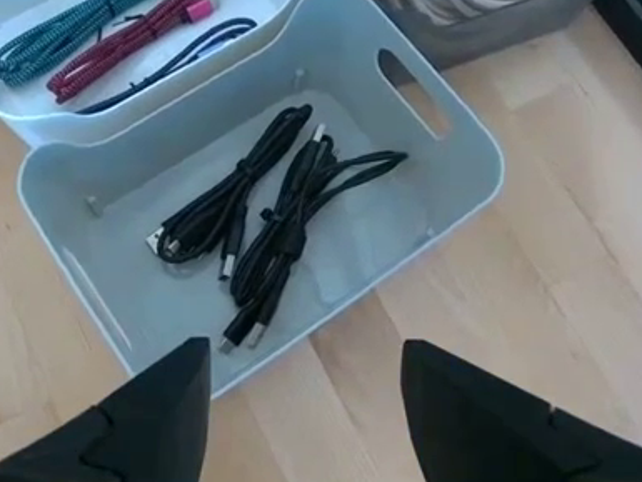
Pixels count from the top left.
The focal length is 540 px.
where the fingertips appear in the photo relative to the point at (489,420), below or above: above
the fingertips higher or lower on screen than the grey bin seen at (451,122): lower
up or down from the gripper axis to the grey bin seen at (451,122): up
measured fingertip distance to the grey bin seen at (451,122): 7.8 inches
